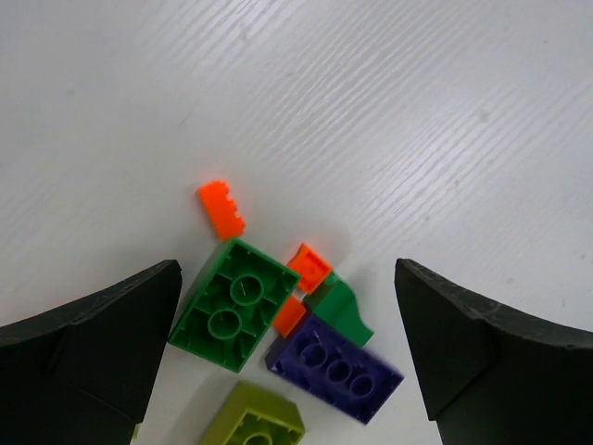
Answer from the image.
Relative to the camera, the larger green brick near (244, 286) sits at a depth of fifteen centimetres.
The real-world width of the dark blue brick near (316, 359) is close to three centimetres.
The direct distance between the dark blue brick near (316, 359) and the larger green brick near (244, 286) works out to five centimetres.
